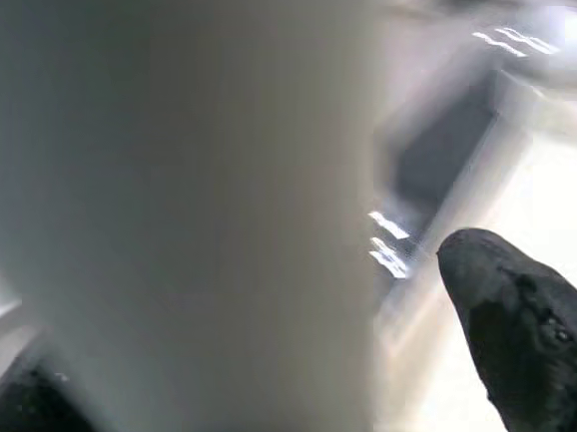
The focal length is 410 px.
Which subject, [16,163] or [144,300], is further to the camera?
[16,163]

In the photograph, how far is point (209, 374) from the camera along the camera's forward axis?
6.1cm

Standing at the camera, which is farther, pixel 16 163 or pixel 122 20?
pixel 16 163

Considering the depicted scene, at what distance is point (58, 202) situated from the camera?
44mm

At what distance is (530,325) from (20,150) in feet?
0.308

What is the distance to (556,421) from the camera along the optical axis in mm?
69

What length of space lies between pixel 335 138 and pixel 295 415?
4.6cm

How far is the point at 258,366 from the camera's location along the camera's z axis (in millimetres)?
62

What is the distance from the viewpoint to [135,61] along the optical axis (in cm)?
3.6

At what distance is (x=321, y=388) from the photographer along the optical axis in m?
0.064

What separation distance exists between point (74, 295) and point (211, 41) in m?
0.033

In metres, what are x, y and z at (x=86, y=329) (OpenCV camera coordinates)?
(-0.025, 0.014, 0.049)

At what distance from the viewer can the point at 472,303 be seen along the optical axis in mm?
77

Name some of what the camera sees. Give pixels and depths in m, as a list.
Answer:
- leg (187,203): 0.044 m

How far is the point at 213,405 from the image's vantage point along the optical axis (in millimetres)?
65

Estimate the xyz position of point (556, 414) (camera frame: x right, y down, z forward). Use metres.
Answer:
(0.045, 0.033, 0.068)

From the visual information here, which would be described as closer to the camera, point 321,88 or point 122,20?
point 122,20
